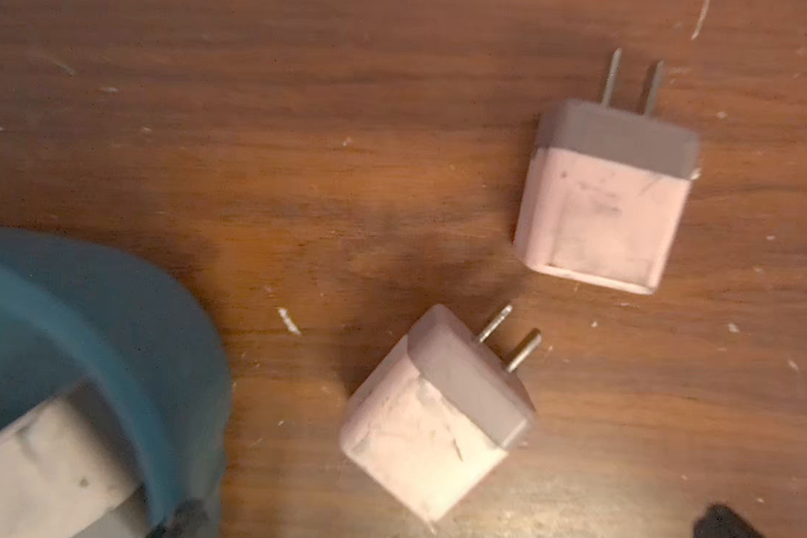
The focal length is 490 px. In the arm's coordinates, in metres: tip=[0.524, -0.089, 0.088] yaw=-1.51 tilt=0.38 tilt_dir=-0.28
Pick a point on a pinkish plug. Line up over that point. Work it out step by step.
Pinkish plug: at (439, 412)
Where the gripper would land: (428, 401)
Error right in the image ~ 0.003 m
Error up in the image ~ -0.003 m
Image right, in the arm's axes = (cos(yaw), sin(yaw)) = (cos(-1.51), sin(-1.51)) = (0.061, -0.998)
Image up, in the arm's axes = (-sin(yaw), cos(yaw)) = (0.998, 0.061)
Move = error right * image right + error up * image up = 0.003 * (0.061, -0.998) + (-0.003) * (0.998, 0.061) = (-0.003, -0.003) m
New position = tip + move = (0.524, -0.089) + (-0.003, -0.003) = (0.521, -0.092) m
Distance to move = sqrt((-0.003)**2 + (-0.003)**2) = 0.004 m
Lined up already (within 0.02 m)? 0.004 < 0.02, so yes
